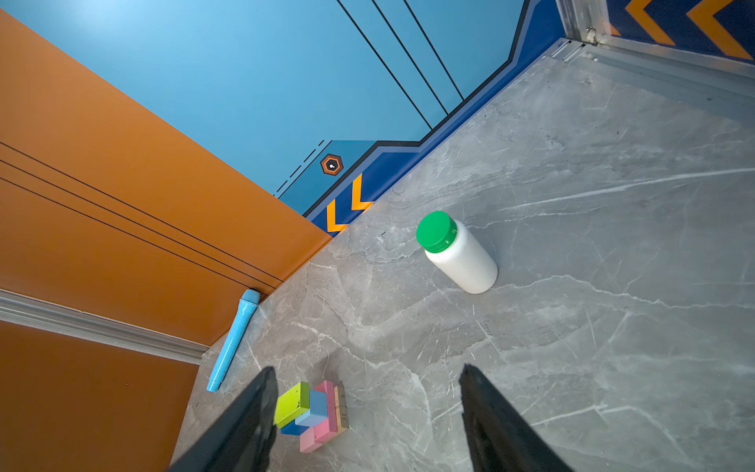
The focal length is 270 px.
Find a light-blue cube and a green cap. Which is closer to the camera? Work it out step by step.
Light-blue cube: pixel (310, 418), depth ≈ 33.4 cm
Green cap: pixel (436, 231), depth ≈ 26.4 cm
Comparison: 26.4 < 33.4
Closer: green cap
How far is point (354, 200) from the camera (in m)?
0.599
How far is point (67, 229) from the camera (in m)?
0.543
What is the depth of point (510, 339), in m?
0.271
